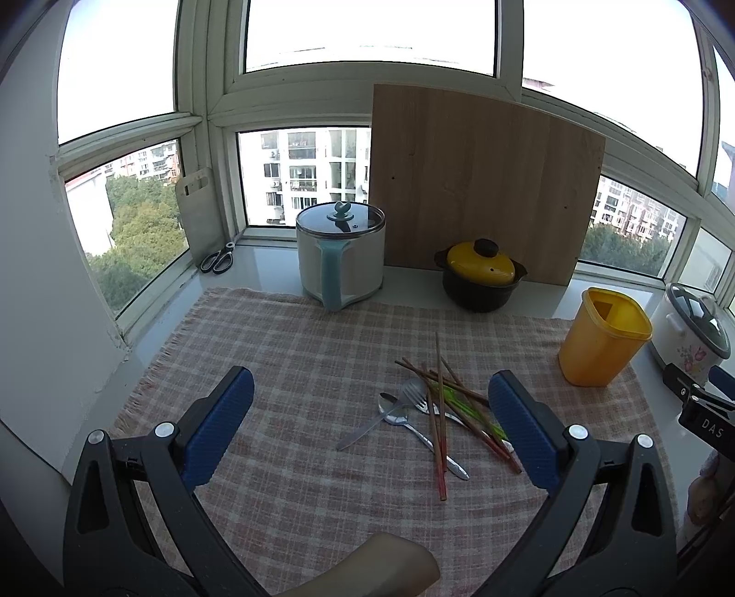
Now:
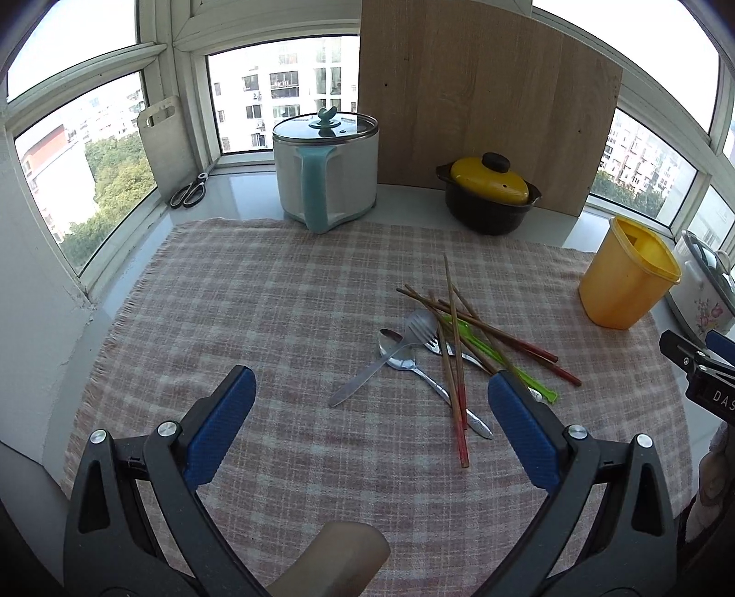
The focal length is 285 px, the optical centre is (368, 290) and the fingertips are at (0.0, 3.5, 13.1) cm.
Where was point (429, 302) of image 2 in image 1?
[422, 372]
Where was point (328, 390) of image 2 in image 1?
[337, 437]
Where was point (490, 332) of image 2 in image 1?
[471, 396]
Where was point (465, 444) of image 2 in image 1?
[444, 483]
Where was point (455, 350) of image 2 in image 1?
[440, 410]
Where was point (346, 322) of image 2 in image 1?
[353, 386]
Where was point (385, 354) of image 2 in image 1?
[383, 412]
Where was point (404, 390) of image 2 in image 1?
[397, 440]
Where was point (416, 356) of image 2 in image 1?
[408, 414]
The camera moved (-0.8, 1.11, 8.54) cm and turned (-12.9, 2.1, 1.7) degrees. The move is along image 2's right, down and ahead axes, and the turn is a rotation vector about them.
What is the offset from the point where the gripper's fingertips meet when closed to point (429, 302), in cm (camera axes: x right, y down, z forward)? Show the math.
Match in image 1: (422, 372)
Lens distortion: small
With the camera's turn undone = (422, 372) rotated by (12.9, -2.1, -1.7) degrees = (411, 304)
Shift in x = 411 − 429 = -18 px
Pixels from centre = 411 − 368 = 43 px
Depth = (focal length × move right − pixels from centre × move ahead) ÷ shift = (285 × (-0.8) − 43 × 8.54) ÷ (-18) = (-228 − 367.22) ÷ (-18) = -595.22 ÷ (-18) = 33.1 cm
Right of the camera ≈ 7.3 cm
Down from the camera ≈ 1.4 cm
From the fingertips = (right, down, depth) − fingertips = (7.3, 1.4, 33.1) − (0.0, 3.5, 13.1) = (7.3, -2.1, 20.0) cm
If I closed now, would that point be between the fingertips? no
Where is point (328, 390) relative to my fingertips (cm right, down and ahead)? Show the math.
Match in image 1: (337, 437)
Lens distortion: too large to triangulate
Depth ≈ 27.3 cm
Right of the camera ≈ -4.0 cm
Down from the camera ≈ 10.1 cm
From the fingertips = (right, down, depth) − fingertips = (-4.0, 10.1, 27.3) − (0.0, 3.5, 13.1) = (-4.0, 6.6, 14.2) cm
If I closed now, would that point be between the fingertips? no
